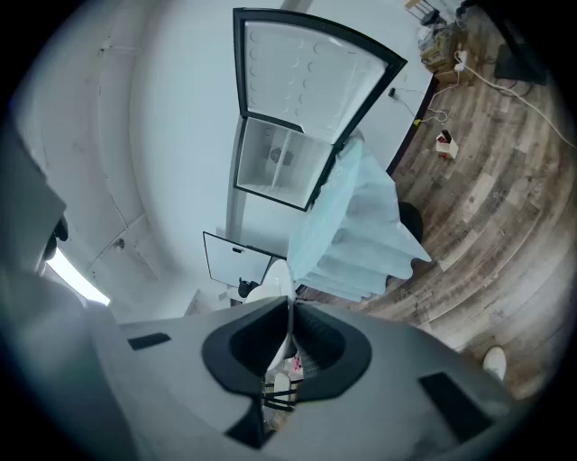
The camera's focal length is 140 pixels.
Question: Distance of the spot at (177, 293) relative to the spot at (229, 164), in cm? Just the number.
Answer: 299

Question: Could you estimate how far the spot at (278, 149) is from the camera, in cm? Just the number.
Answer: 75

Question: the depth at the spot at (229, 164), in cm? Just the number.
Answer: 111

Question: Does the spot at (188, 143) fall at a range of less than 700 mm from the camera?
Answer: no

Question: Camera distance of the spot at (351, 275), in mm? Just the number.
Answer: 482

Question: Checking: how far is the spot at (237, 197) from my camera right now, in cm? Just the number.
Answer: 142

